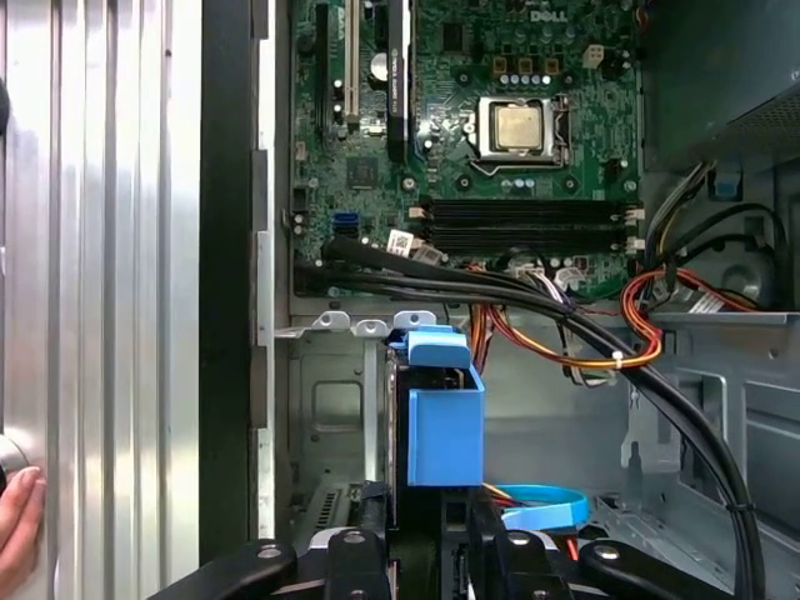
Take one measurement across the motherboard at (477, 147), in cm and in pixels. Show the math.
Actual size ≈ 24.3 cm
Edge pixels: (294, 145), (637, 149)
Apparent size = √((637 − 294)² + (149 − 145)²) = 343 px
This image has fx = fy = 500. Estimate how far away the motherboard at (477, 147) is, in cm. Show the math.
Depth = focal length × actual size / apparent size = 500 × 24.3 / 343 = 35.4 cm
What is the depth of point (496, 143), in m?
0.34
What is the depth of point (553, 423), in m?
0.36
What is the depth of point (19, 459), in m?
0.35
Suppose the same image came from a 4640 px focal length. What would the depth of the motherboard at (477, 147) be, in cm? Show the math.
Depth = focal length × actual size / apparent size = 4640 × 24.3 / 343 = 328.7 cm
